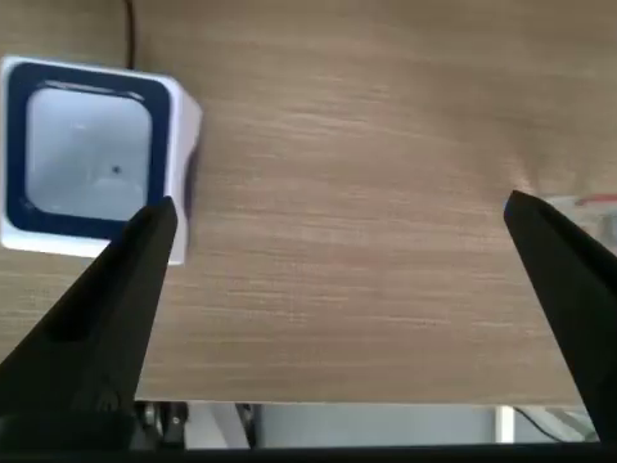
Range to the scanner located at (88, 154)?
Approximately 22.2 cm

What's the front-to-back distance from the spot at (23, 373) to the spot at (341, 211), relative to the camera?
Approximately 23.0 cm

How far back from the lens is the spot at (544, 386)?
Approximately 32.3 cm

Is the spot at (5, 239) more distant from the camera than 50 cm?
No

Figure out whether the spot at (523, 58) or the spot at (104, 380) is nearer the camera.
The spot at (104, 380)

